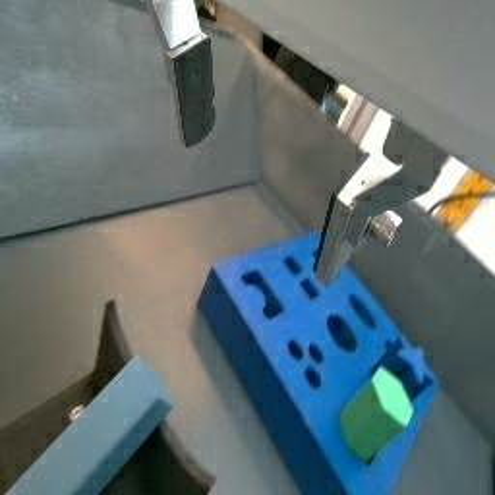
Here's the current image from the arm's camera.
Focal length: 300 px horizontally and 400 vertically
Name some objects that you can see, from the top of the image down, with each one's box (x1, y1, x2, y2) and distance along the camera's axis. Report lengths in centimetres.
- blue shape sorting block: [199, 232, 437, 495]; 31.9 cm
- blue star block: [373, 336, 431, 398]; 29.9 cm
- blue shape sorting block: [8, 356, 172, 495]; 16.5 cm
- green hexagonal block: [338, 367, 414, 462]; 24.5 cm

